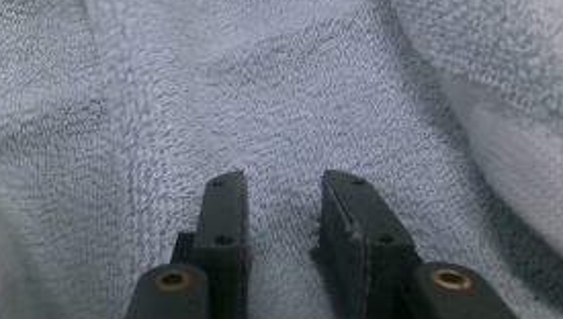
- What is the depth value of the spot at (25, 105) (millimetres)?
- About 159 millimetres from the camera.
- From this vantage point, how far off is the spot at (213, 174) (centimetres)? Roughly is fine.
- 14 centimetres.
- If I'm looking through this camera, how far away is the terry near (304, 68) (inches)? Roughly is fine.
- It's 7 inches away.
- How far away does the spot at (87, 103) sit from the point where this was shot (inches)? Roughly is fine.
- 6 inches, roughly.
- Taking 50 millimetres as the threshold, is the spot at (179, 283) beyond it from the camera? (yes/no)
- yes
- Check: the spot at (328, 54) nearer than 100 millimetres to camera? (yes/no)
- no
